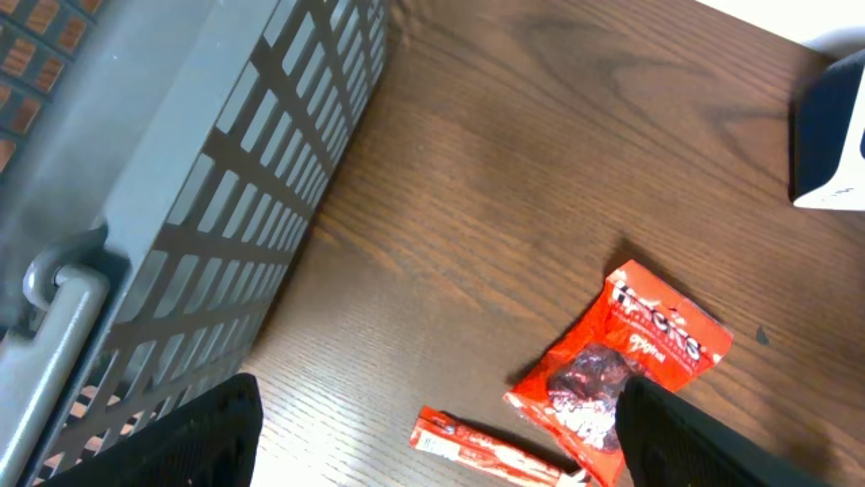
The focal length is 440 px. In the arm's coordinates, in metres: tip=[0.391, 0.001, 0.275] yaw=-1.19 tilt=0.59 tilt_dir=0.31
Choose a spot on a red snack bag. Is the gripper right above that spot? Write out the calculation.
Red snack bag: pixel (644, 333)
Spot straight below the gripper: (418, 327)
Error right in the image: about 0.179 m
Error up in the image: about -0.002 m
Image right, in the arm's axes = (cos(yaw), sin(yaw)) = (cos(-1.19), sin(-1.19)) = (0.372, -0.928)
Image up, in the arm's axes = (-sin(yaw), cos(yaw)) = (0.928, 0.372)
Move = error right * image right + error up * image up = 0.179 * (0.372, -0.928) + (-0.002) * (0.928, 0.372) = (0.065, -0.167) m
Target = tip + move = (0.391, 0.001) + (0.065, -0.167) = (0.456, -0.166) m
Distance to move = sqrt(0.065^2 + (-0.167)^2) = 0.179 m
Lined up (within 0.02 m)? 0.179 >= 0.02, so no
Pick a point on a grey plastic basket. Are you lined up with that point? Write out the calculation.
Grey plastic basket: pixel (203, 110)
Spot straight below the gripper: (418, 327)
Error right in the image: about -0.063 m
Error up in the image: about 0.072 m
Image right, in the arm's axes = (cos(yaw), sin(yaw)) = (cos(-1.19), sin(-1.19)) = (0.372, -0.928)
Image up, in the arm's axes = (-sin(yaw), cos(yaw)) = (0.928, 0.372)
Move = error right * image right + error up * image up = -0.063 * (0.372, -0.928) + 0.072 * (0.928, 0.372) = (0.043, 0.085) m
Target = tip + move = (0.391, 0.001) + (0.043, 0.085) = (0.434, 0.086) m
Distance to move = sqrt(0.043^2 + 0.085^2) = 0.095 m
Lined up (within 0.02 m)? 0.095 >= 0.02, so no
